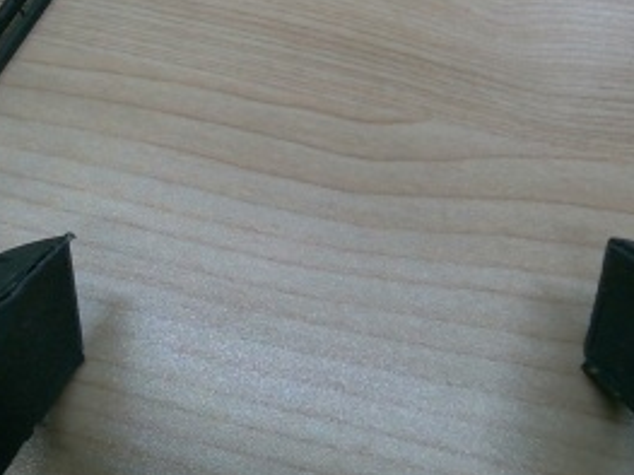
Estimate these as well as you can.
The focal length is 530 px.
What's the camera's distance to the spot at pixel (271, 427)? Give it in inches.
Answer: 4 inches
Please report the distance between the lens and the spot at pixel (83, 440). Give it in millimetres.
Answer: 88 millimetres
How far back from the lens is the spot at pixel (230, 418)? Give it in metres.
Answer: 0.09 metres
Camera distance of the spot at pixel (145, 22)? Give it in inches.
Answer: 5 inches
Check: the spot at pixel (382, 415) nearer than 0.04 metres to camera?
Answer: No
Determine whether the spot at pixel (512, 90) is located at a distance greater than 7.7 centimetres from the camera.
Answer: Yes
